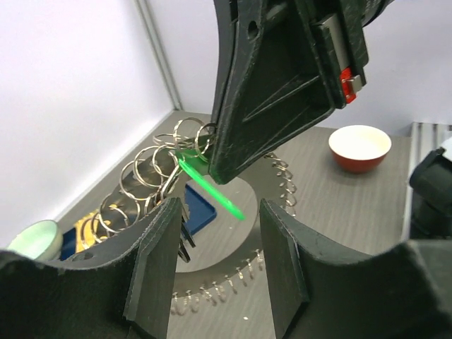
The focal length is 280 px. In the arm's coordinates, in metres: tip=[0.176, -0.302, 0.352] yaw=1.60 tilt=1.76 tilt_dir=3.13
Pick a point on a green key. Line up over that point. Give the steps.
Green key: pixel (205, 182)
Going straight down, the gripper lands: below the picture
Offset right in the picture ≈ -0.007 m
Offset up in the picture ≈ 0.011 m
Picture right, in the arm's axes = (cos(yaw), sin(yaw)) = (cos(1.60), sin(1.60)) = (-0.029, 1.000)
Picture up, in the arm's axes = (-sin(yaw), cos(yaw)) = (-1.000, -0.029)
Move = offset right × picture right + offset up × picture up = -0.007 × (-0.029, 1.000) + 0.011 × (-1.000, -0.029) = (-0.011, -0.007) m
Target = tip + move = (0.176, -0.302) + (-0.011, -0.007) = (0.165, -0.309) m
Distance to move = √((-0.011)² + (-0.007)²) = 0.013 m
Already lined up (within 0.02 m)? 0.013 < 0.02, so yes
